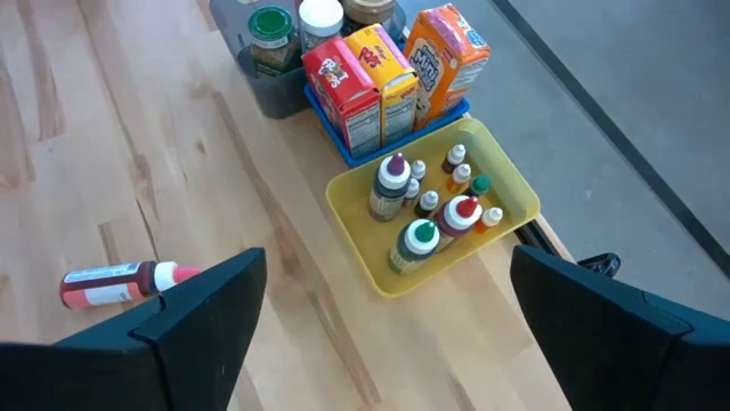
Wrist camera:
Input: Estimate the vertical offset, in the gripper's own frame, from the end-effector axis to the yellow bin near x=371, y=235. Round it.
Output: Down: 12 cm
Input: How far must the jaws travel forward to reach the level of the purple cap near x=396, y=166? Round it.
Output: 22 cm
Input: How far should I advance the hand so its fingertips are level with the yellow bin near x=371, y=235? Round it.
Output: 28 cm
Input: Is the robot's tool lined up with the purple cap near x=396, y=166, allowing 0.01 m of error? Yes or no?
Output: No
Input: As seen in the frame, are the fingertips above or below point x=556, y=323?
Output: Above
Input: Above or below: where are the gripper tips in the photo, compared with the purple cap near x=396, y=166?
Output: Below
